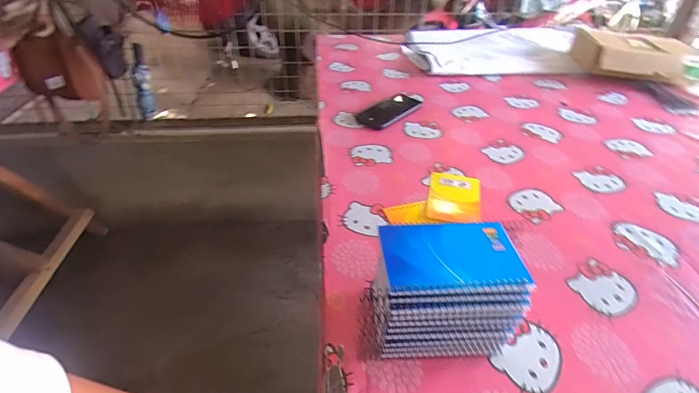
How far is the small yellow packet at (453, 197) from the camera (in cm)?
61.2
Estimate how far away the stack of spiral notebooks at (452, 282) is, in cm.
38.8
